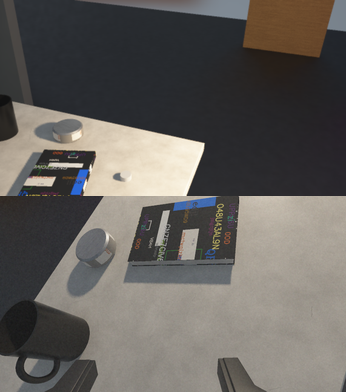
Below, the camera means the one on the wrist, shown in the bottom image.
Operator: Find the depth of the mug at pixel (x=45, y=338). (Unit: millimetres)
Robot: Around 297 mm.
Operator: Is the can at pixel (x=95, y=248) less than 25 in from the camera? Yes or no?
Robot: yes
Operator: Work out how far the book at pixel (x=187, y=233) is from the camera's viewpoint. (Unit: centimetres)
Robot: It's roughly 36.7 cm from the lens.
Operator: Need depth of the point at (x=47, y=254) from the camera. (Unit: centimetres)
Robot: Maybe 159.9 cm.
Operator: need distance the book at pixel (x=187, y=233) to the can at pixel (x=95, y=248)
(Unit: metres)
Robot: roughly 0.191 m
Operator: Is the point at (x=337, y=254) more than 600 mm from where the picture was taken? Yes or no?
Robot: no
